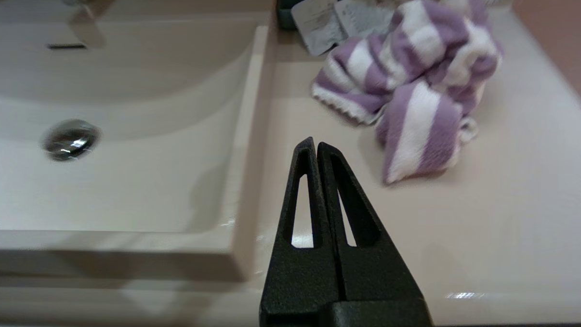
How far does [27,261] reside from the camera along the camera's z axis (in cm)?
26.3

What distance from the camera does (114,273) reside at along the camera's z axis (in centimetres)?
27.1

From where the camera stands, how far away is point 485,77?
0.288 meters

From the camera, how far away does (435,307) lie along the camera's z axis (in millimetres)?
232

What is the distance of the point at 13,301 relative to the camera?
27.6 centimetres

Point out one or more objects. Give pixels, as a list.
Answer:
- towel (410, 90)
- counter (492, 219)

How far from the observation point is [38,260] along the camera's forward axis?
26.0 cm

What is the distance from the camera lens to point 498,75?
380 millimetres
